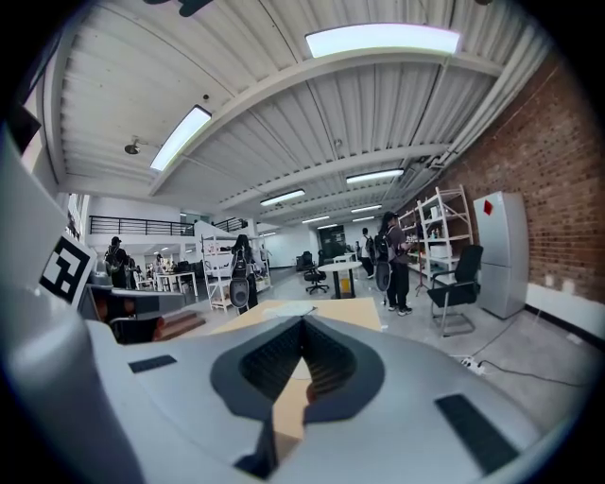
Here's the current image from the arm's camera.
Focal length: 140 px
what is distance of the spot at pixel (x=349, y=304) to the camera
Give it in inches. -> Roughly 39.6 inches.
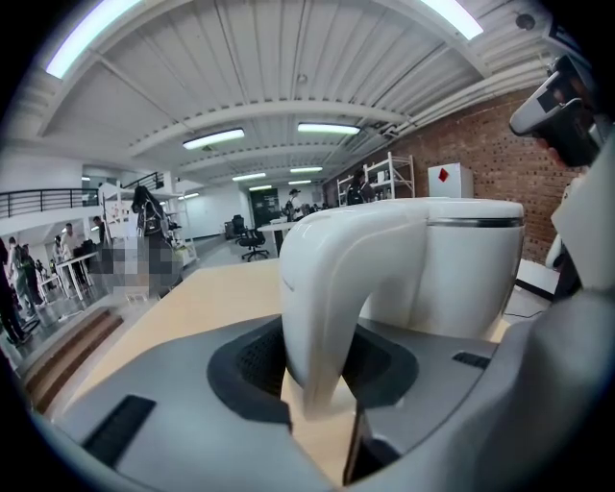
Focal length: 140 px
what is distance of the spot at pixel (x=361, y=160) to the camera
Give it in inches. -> Roughly 156.8 inches.
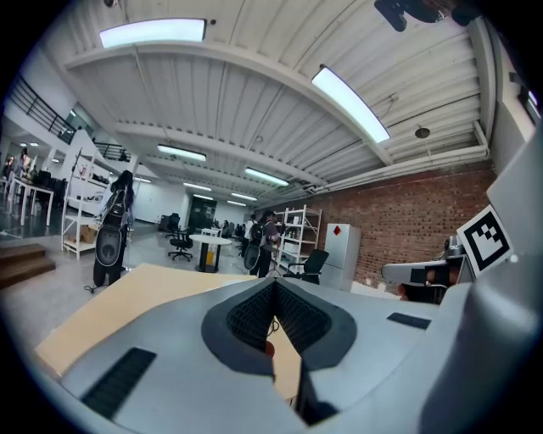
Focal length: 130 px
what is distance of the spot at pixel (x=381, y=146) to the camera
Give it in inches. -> Roughly 59.5 inches.
